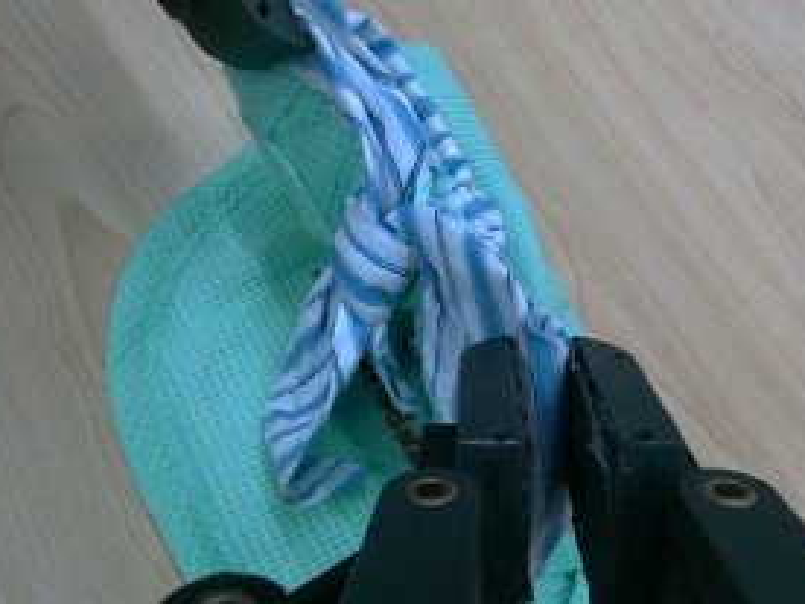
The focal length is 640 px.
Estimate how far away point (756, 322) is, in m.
0.223
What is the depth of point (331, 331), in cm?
11.9
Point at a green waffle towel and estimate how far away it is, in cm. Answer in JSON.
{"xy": [231, 255], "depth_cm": 18.6}
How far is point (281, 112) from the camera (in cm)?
13.3
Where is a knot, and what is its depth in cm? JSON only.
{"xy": [371, 261], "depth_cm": 10.9}
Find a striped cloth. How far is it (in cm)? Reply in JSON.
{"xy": [421, 234], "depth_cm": 10.1}
